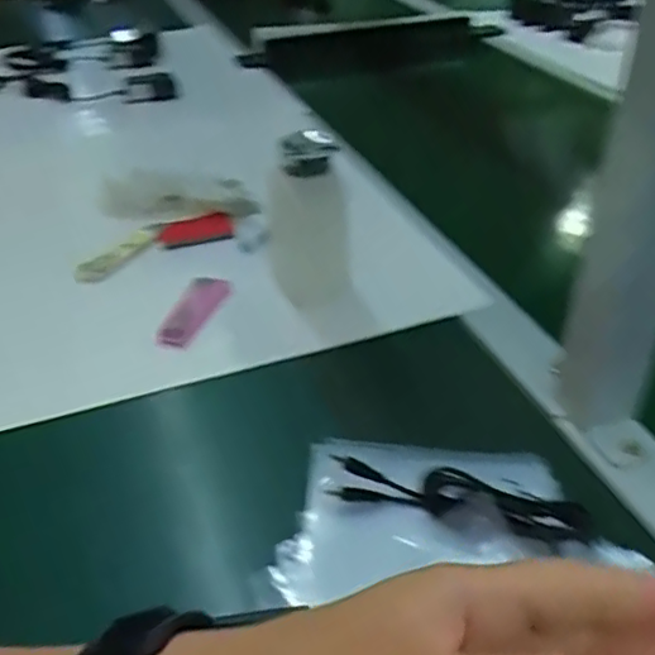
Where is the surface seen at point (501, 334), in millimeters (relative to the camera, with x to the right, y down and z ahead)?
(142, 6, 583)

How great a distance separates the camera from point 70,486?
0.504 meters

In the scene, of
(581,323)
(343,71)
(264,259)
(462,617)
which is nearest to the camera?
(462,617)

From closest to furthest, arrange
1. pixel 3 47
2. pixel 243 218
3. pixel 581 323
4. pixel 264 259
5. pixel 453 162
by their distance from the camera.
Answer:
pixel 581 323 < pixel 264 259 < pixel 243 218 < pixel 3 47 < pixel 453 162

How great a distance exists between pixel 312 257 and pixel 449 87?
899 mm

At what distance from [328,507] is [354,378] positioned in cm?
13.1

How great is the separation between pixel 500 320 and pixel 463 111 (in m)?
0.974

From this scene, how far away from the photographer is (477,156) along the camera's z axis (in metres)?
1.580

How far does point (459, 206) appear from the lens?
1659 millimetres

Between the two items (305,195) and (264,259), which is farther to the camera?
(264,259)

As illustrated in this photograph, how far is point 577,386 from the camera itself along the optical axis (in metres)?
0.471

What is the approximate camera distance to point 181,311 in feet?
1.871

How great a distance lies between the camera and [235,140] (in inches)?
45.25

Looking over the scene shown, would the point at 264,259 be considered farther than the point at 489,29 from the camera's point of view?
No

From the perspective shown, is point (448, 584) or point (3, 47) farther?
point (3, 47)

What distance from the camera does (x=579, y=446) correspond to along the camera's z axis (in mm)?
476

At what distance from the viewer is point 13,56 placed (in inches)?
44.10

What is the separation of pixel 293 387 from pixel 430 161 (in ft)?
3.492

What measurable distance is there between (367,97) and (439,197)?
39.6 centimetres

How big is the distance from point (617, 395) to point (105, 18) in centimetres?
127.8

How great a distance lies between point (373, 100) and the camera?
4.150 feet

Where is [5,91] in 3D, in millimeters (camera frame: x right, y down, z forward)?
(-459, -336, 1029)

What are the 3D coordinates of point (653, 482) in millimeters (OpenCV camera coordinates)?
(217, 103, 478)
